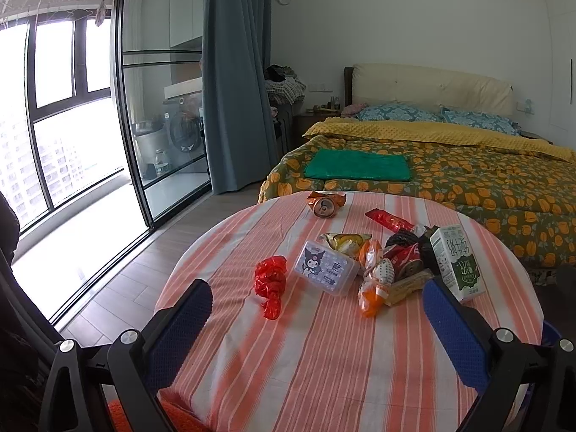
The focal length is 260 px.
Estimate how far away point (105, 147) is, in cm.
223.7
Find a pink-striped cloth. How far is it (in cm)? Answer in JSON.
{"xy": [368, 397], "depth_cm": 22.5}
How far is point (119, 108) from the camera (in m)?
1.103
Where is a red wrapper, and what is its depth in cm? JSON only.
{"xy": [270, 272], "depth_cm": 37.9}
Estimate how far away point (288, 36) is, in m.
2.317
